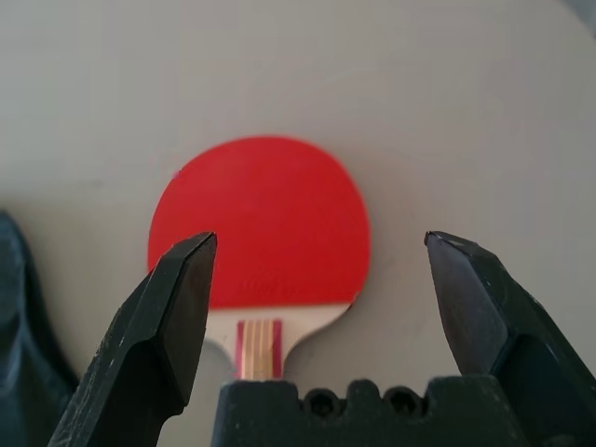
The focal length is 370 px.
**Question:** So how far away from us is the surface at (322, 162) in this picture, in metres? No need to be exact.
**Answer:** 0.27 m

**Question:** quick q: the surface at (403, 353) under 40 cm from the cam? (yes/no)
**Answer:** yes

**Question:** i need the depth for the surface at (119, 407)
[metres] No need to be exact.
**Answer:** 0.07 m

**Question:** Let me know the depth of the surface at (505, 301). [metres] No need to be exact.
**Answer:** 0.08 m

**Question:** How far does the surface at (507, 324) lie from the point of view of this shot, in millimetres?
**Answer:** 77 mm

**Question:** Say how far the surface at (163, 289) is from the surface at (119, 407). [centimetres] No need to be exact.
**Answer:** 3 cm

